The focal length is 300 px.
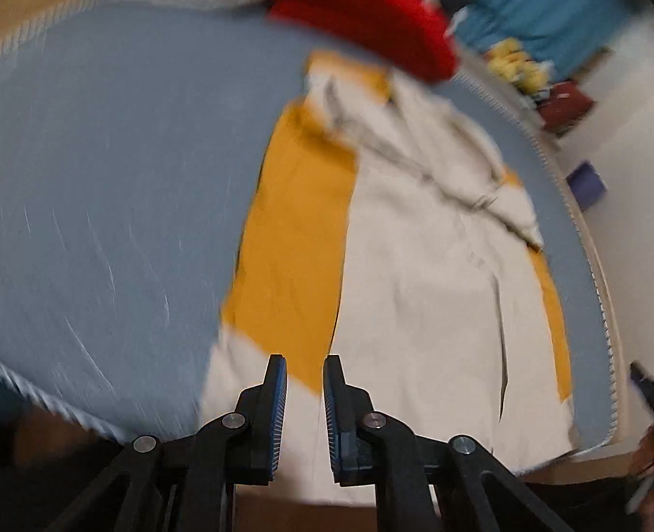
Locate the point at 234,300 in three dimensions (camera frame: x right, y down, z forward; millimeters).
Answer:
(-72, 27, 220)

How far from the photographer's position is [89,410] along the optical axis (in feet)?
0.45

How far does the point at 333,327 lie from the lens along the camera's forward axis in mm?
244

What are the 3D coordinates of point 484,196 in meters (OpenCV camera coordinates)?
(0.274, -0.123, 0.454)

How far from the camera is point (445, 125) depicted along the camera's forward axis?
0.48 metres

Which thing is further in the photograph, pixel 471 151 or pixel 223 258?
pixel 471 151

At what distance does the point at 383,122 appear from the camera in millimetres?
428

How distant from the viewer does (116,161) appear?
0.23 metres

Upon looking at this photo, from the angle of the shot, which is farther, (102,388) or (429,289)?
(429,289)

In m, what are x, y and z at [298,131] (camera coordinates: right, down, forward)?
(-0.033, -0.168, 0.339)

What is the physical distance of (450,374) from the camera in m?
0.26

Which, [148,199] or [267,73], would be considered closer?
[148,199]

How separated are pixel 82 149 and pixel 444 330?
0.43m

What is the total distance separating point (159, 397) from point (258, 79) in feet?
1.51

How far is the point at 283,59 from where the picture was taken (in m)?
0.47

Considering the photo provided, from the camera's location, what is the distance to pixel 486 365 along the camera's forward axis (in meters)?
0.28

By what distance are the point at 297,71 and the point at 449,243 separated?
404mm

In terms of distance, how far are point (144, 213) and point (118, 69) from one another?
313mm

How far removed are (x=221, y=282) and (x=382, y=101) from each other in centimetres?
43.0

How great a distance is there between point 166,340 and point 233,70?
0.43 m

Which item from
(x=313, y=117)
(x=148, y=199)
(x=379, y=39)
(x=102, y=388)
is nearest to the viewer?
(x=102, y=388)

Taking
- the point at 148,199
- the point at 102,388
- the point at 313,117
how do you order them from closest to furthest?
the point at 102,388 < the point at 148,199 < the point at 313,117

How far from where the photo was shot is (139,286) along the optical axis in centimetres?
19.4
